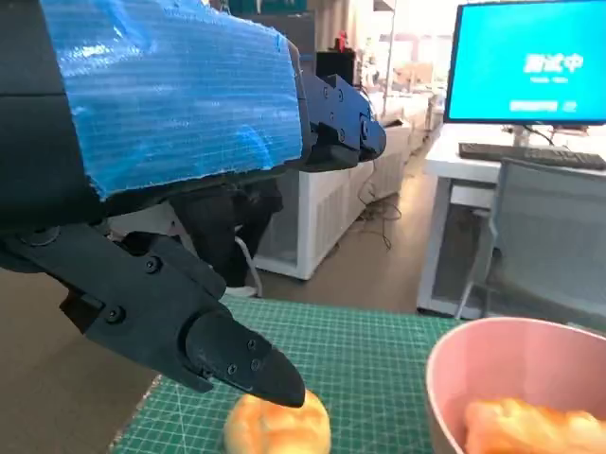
how far away is point 507,176 from the camera in this shot 911 millimetres
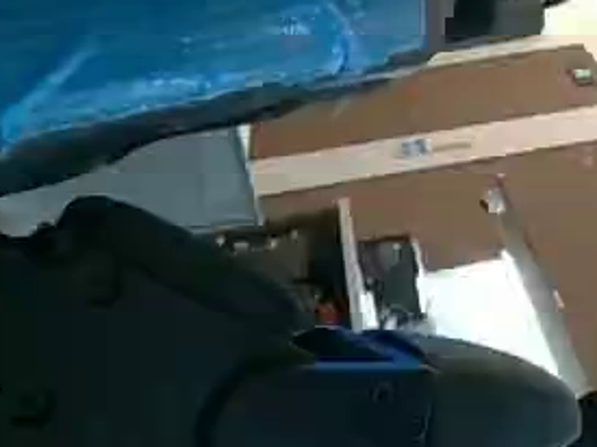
how far away is point 346,163 from the camera in this shot 3899 millimetres
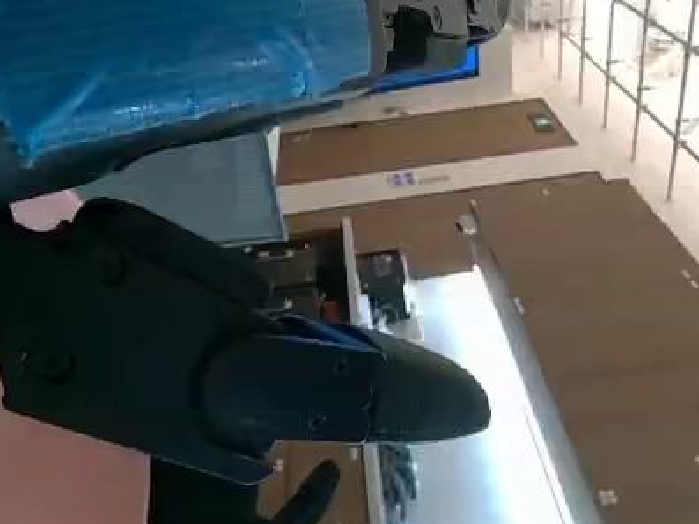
how far away is point 481,292 from the camera in this shot 3315 millimetres
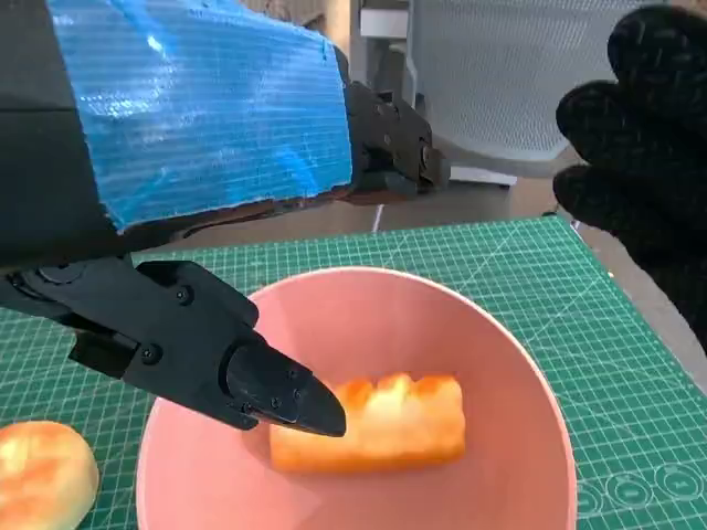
how far away is point 586,502 from the camera in this shot 266 millimetres
